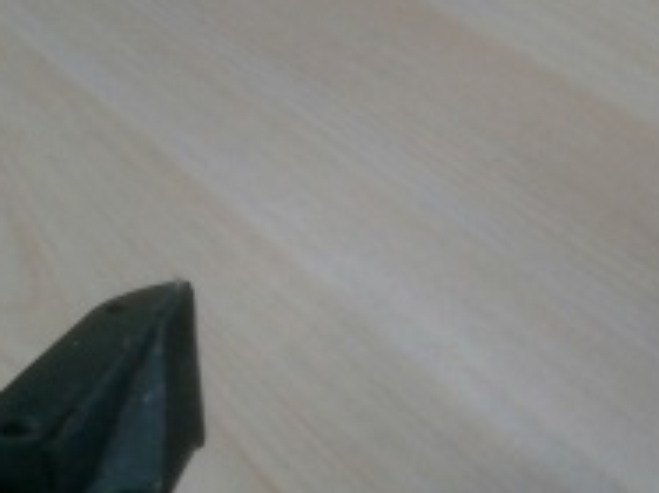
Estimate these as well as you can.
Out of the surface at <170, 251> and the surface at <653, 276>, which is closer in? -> surface at <653, 276>
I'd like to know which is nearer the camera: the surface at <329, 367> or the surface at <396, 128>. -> surface at <329, 367>
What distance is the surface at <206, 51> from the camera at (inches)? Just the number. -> 8.6
